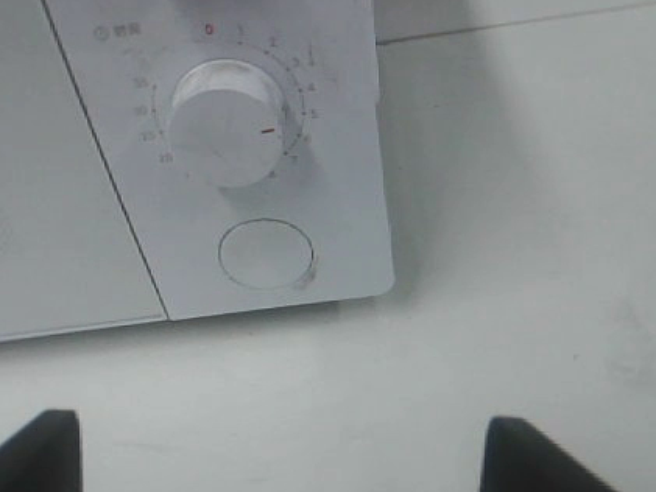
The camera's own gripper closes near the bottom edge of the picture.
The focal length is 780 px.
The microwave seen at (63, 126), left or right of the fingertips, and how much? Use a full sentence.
Measured sideways from the fingers, the position of the microwave is 70 millimetres left.
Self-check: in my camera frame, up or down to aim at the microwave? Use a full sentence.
To be aimed dead at the microwave, I should move in my camera view up.
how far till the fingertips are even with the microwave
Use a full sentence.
In the gripper's forward direction, the gap from the tips to the microwave measures 157 millimetres.
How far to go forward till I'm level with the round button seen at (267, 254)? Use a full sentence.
The gripper's remaining advance to be level with the round button seen at (267, 254) is 170 millimetres.
